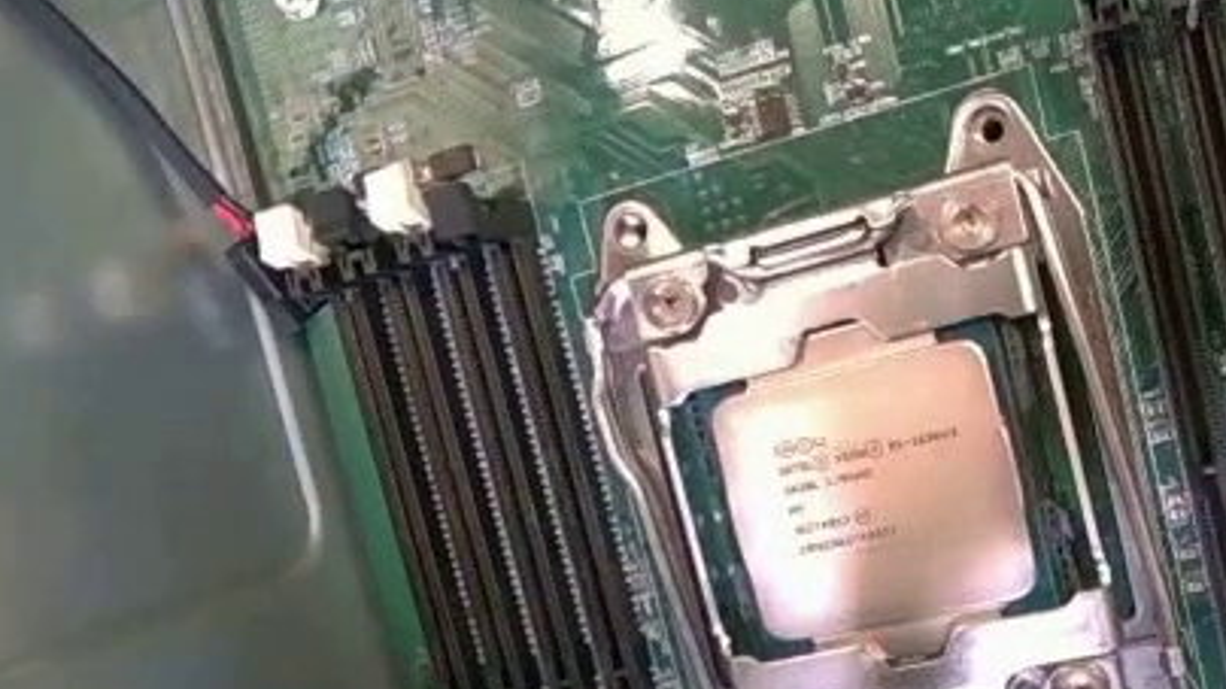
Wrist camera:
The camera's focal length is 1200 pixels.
- I'm wondering whether the cpu at pixel (863,487) is less wide than 0.8 inches.
= Nope
- At what distance from the camera does the green motherboard at pixel (732,7) appear, in inches?
= 7.0
